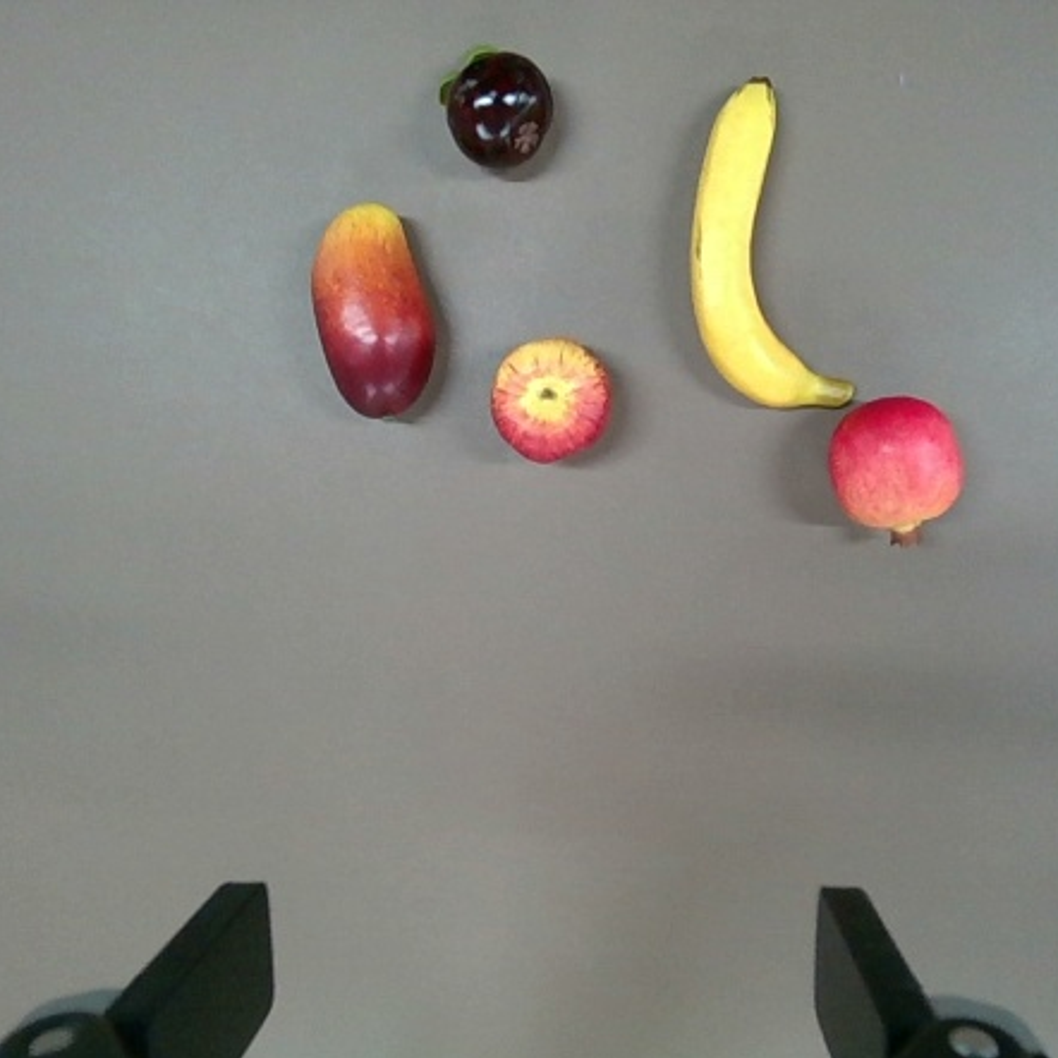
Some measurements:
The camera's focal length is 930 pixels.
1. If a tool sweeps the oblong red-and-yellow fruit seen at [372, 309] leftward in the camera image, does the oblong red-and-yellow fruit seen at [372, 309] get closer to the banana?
no
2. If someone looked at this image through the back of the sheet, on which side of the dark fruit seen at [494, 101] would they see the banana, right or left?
left
